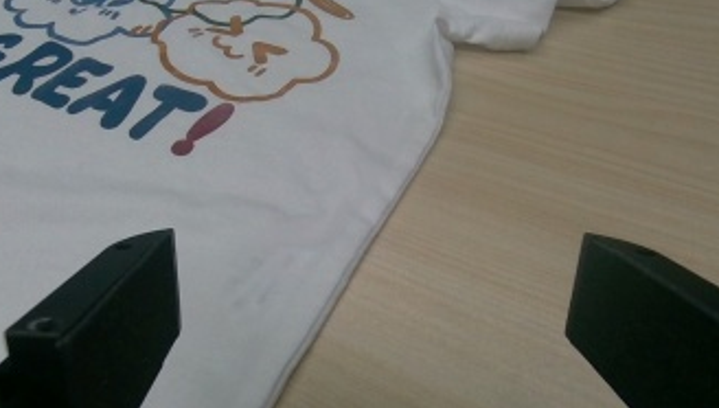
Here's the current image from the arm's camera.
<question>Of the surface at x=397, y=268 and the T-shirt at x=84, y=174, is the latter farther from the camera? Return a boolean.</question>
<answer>True</answer>
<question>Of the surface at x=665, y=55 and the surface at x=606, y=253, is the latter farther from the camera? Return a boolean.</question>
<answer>False</answer>
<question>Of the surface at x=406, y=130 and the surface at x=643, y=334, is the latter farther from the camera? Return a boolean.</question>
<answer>False</answer>
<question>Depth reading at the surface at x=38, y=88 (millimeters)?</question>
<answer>221</answer>
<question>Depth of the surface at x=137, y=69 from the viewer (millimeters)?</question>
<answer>232</answer>
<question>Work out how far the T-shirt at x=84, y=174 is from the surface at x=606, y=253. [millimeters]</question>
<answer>183</answer>
